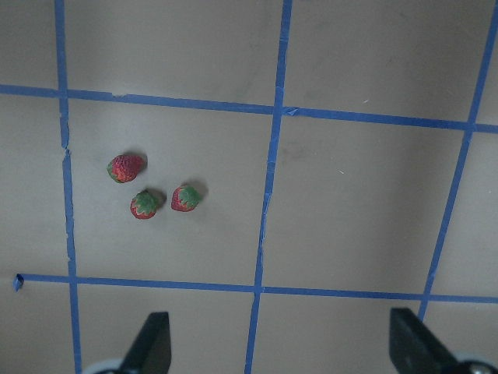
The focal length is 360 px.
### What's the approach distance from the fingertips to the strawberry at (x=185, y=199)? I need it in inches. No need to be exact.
Roughly 10 inches.

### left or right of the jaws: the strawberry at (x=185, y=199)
Confirmed: left.

